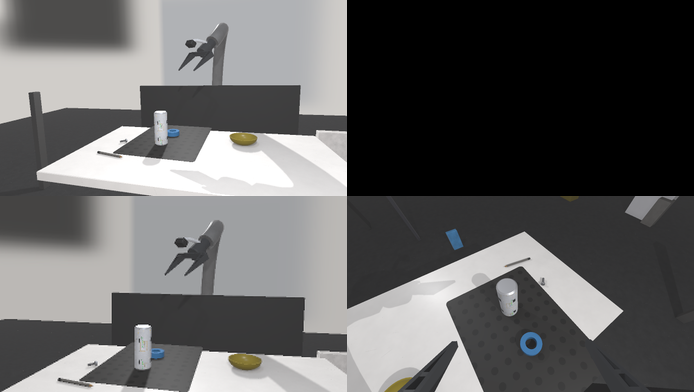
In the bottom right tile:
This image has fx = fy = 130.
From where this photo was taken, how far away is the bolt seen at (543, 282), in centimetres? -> 48.4 centimetres, roughly.
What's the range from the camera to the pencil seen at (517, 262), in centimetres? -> Close to 54.6 centimetres.
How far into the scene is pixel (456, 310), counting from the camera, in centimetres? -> The depth is 43.7 centimetres.
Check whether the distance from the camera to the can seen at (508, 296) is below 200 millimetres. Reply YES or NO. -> NO
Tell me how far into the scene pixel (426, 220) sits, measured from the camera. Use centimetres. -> 207.4 centimetres, roughly.
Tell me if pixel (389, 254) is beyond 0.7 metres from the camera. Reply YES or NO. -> YES
